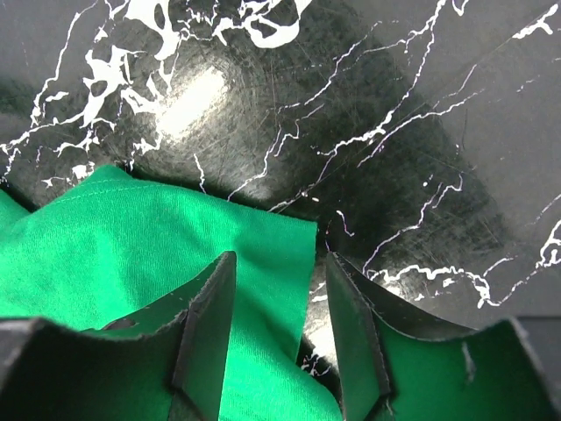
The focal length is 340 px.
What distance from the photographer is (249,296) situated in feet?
0.527

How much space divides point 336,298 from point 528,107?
104 millimetres

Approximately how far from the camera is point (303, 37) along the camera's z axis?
137 mm

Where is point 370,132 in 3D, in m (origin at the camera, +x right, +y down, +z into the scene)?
(0.036, -0.034, 0.142)

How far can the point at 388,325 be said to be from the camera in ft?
0.231

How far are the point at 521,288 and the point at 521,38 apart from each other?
3.97 inches

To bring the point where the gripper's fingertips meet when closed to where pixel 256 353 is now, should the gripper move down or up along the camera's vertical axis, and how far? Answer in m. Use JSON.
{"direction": "down", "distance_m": 0.043}

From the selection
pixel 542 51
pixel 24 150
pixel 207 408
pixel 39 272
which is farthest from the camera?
pixel 24 150

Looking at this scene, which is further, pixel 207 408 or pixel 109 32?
pixel 109 32

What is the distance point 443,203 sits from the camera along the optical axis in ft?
0.472

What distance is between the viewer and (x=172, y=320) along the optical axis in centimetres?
7.6

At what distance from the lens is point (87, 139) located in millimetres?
164

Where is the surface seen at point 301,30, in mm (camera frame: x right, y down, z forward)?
(7, -74, 137)

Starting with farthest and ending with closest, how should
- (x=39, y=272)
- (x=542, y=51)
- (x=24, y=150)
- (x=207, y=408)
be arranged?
(x=24, y=150)
(x=39, y=272)
(x=542, y=51)
(x=207, y=408)

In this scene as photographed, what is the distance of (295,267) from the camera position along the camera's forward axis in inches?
6.14

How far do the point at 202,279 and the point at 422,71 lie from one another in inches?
4.45

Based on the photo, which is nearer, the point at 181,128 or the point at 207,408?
the point at 207,408

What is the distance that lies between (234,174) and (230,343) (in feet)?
0.247

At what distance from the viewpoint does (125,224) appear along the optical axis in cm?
14.2

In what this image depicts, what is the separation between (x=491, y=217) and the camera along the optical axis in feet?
0.466

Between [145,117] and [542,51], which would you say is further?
[145,117]

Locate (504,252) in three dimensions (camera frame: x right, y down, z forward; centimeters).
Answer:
(9.4, 1.6, 14.5)

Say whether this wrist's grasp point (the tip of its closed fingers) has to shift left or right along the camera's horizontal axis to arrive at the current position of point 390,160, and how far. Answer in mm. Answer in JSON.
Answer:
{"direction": "right", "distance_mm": 46}

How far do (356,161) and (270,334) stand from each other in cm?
8.9

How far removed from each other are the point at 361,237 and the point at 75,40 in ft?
0.511

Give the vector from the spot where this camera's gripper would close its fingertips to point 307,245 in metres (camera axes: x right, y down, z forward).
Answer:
(0.012, -0.006, 0.004)

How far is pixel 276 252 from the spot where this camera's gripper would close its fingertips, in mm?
5
